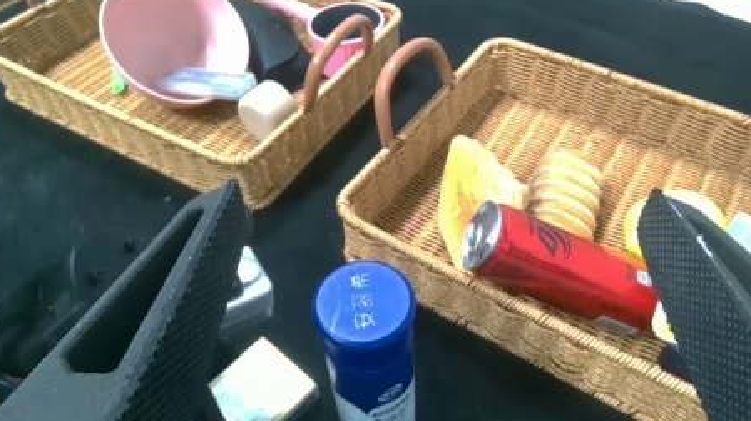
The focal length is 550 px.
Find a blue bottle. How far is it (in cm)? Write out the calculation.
Location: (365, 298)
Edge pixels: (328, 361), (412, 361)
Size in pixels = 412 - 328 = 84 px
Real size ≈ 4.3 cm
Depth = focal length × real size / size in pixels = 550 × 4.3 / 84 = 28.2 cm
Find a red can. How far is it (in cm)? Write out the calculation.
Location: (551, 266)
Edge pixels: (467, 230), (653, 310)
Size in pixels = √((653 - 467)² + (310 - 230)²) = 202 px
Real size ≈ 14.9 cm
Depth = focal length × real size / size in pixels = 550 × 14.9 / 202 = 40.6 cm
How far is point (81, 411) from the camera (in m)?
0.076
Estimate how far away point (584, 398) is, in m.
0.403
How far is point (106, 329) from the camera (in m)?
0.091
